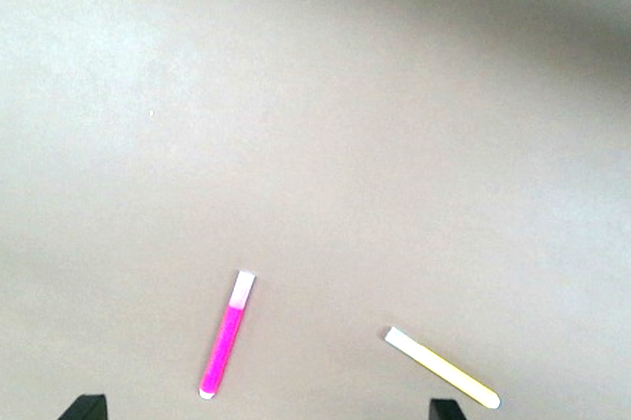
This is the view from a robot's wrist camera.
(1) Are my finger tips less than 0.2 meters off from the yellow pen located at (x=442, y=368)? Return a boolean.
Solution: False
